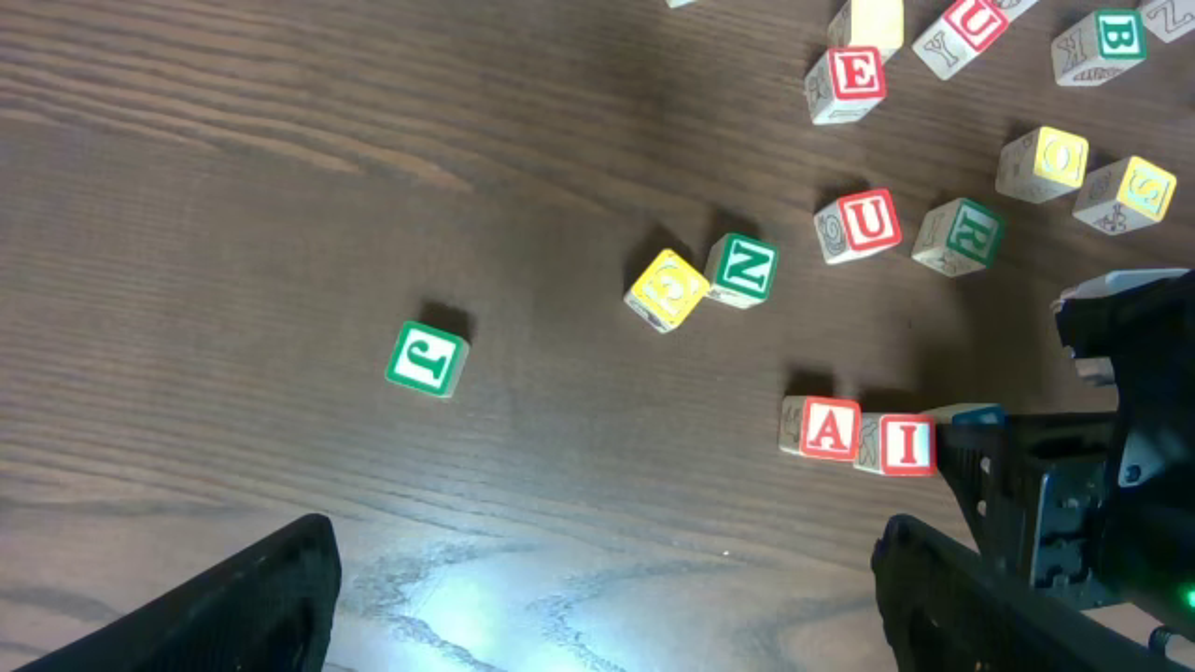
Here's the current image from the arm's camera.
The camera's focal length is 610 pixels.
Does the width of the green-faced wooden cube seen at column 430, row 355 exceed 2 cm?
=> yes
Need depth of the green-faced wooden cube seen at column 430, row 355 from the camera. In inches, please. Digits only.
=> 11.4
